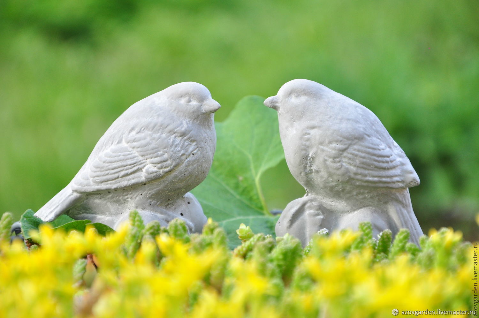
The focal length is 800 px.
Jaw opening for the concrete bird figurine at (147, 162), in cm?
6.1cm

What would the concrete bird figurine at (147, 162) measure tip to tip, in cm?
9.3cm

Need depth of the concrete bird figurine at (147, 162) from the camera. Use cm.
34.4cm

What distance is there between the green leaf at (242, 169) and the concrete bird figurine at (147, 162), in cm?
9.5cm

